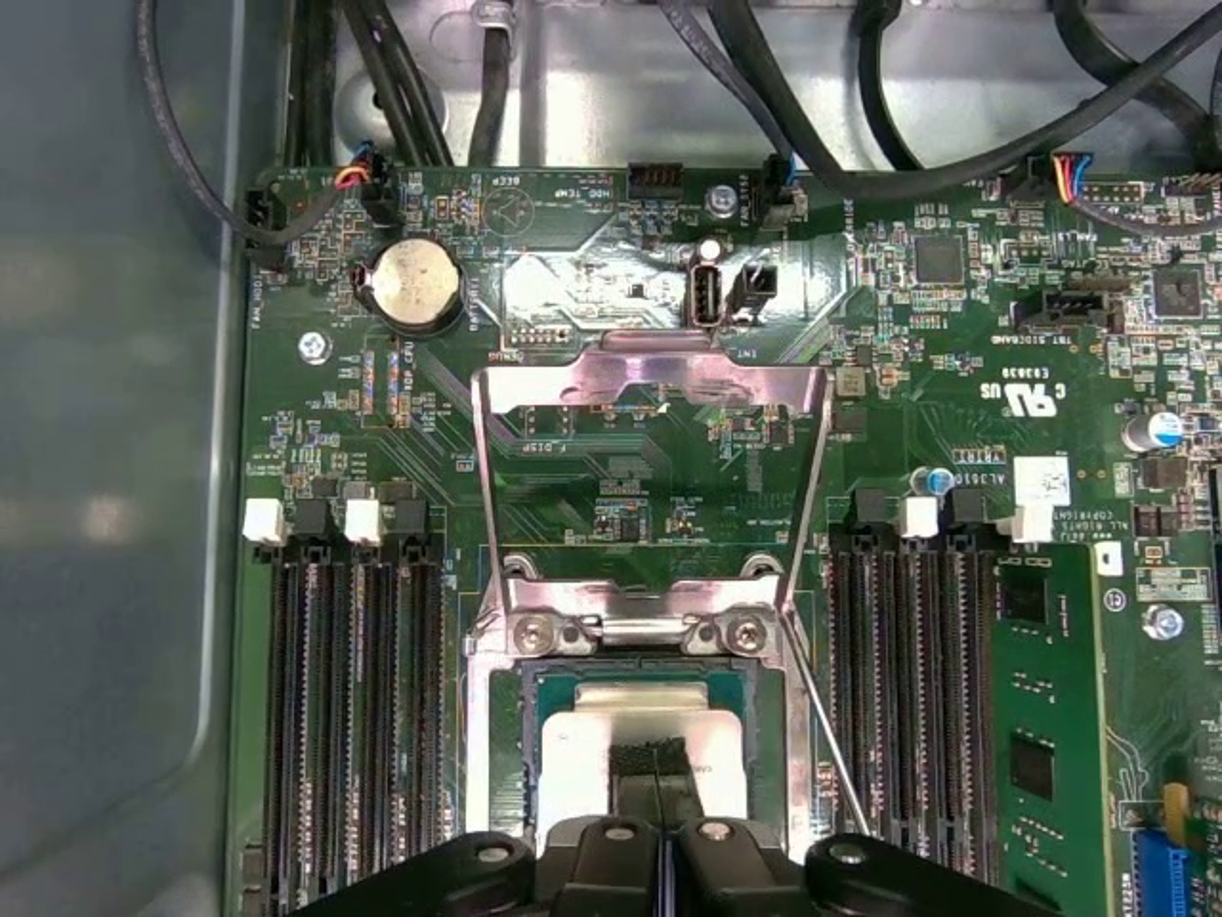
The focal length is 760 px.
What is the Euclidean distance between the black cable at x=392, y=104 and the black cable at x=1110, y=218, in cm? 17.1 cm.
